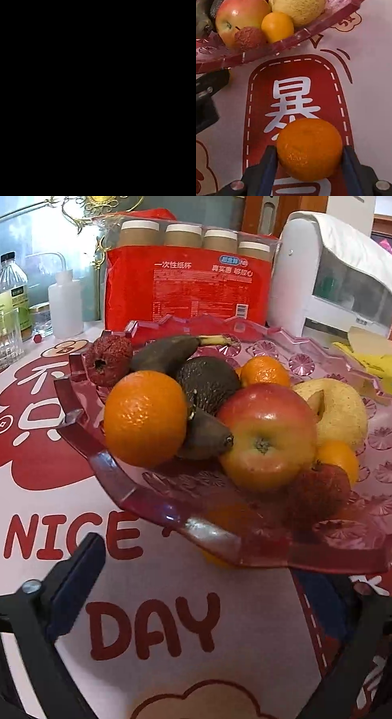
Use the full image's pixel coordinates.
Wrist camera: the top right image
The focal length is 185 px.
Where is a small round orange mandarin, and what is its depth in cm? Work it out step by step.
Position in the image: (309, 149)
Edges: (277, 156), (342, 142)
Size in the image = sqrt((342 - 277)**2 + (156 - 142)**2) = 66 px
Real size ~ 4.1 cm
Distance = focal length * real size / size in the image = 185 * 4.1 / 66 = 11.5 cm
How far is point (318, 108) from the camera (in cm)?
16.4
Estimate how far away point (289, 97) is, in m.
0.17
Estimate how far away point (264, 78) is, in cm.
18.8
